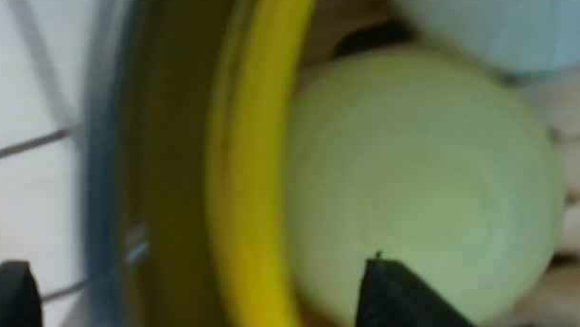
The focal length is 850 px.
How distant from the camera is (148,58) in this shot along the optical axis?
12.4cm

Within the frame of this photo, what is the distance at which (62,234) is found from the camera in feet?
0.63

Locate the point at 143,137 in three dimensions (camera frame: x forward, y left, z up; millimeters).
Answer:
(126, 22, 4)

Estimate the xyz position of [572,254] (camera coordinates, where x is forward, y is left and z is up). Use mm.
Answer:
(187, -57, -18)

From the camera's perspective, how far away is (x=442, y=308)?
103mm

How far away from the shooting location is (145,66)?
0.408 feet

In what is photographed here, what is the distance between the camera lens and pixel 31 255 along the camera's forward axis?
191 mm

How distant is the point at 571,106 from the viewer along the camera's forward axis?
7.15 inches

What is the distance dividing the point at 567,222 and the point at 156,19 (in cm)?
10.2

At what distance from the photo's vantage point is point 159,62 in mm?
125

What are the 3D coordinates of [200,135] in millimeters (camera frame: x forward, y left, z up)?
(128, 13, 4)

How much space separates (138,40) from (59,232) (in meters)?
0.08

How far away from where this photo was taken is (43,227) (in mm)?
191

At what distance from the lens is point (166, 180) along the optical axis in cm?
12.8
